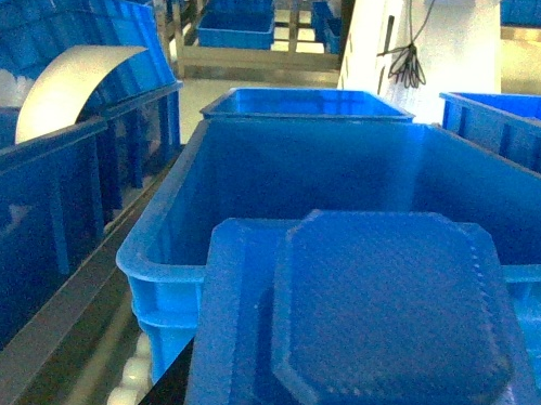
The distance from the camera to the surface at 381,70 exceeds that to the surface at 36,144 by 36.8 inches.
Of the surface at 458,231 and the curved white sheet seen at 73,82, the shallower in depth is the surface at 458,231.
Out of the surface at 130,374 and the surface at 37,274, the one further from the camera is the surface at 37,274.
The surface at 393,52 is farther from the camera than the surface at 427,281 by 49.5 inches.
